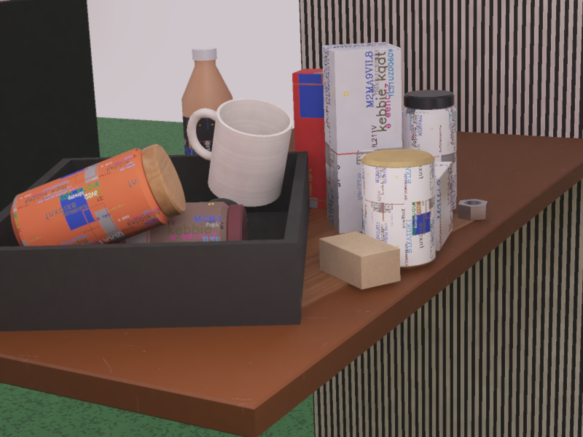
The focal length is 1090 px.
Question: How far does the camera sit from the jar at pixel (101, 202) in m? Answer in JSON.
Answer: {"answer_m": 0.967}

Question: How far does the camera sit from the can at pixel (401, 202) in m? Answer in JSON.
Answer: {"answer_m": 1.069}

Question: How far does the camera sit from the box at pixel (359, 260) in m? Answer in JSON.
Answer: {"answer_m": 1.029}

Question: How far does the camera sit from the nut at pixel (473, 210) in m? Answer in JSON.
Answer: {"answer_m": 1.258}

